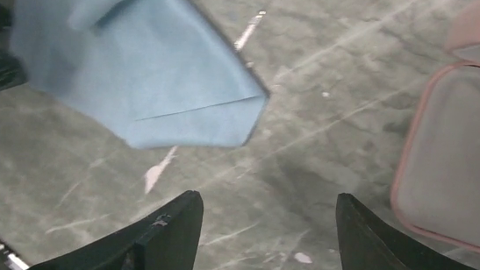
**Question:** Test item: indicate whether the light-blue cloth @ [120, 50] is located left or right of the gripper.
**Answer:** Left.

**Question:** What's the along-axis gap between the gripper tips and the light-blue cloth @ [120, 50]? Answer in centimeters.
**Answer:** ~7.4 cm.

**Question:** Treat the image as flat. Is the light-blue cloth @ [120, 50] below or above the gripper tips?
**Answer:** Above.

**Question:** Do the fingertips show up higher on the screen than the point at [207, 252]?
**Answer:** Yes.

